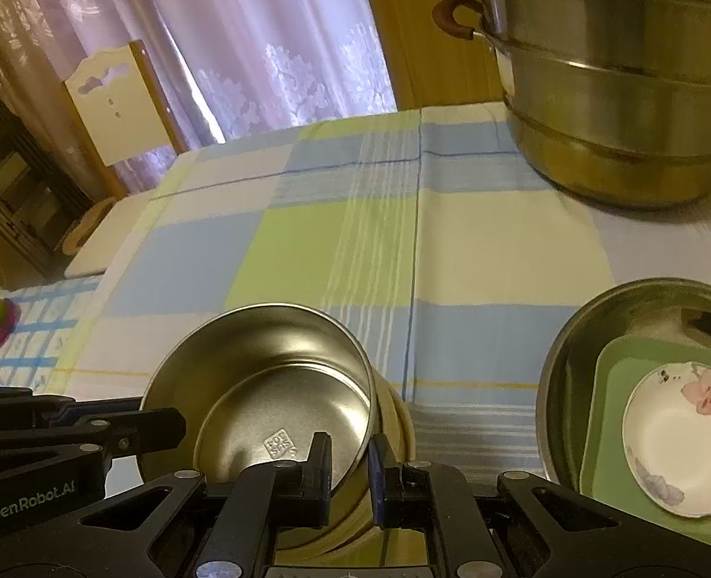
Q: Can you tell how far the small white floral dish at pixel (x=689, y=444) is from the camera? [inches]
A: 8.4 inches
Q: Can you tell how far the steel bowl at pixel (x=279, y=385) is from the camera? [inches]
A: 8.1 inches
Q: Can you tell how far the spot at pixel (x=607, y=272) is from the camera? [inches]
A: 13.0 inches
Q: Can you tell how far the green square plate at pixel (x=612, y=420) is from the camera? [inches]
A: 9.6 inches
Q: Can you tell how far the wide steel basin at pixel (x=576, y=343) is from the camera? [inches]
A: 10.4 inches
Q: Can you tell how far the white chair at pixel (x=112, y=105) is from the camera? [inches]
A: 47.8 inches
